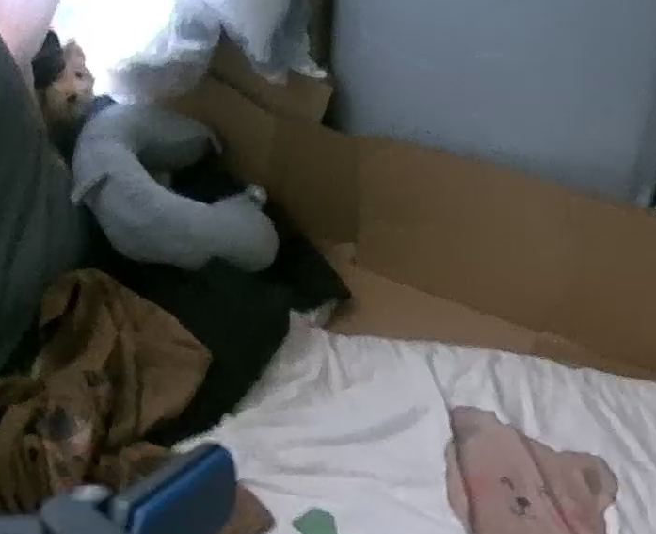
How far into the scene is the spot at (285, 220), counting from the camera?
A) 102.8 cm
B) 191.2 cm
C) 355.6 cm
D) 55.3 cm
A)
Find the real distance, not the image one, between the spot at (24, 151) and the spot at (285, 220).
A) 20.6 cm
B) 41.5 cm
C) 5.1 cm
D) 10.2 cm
B)
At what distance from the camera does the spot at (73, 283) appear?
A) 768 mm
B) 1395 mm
A)
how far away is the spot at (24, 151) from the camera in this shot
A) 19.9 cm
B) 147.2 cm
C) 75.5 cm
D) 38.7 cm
C)
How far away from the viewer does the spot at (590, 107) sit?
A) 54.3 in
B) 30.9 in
B)
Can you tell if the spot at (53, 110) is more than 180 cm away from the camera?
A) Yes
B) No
B)
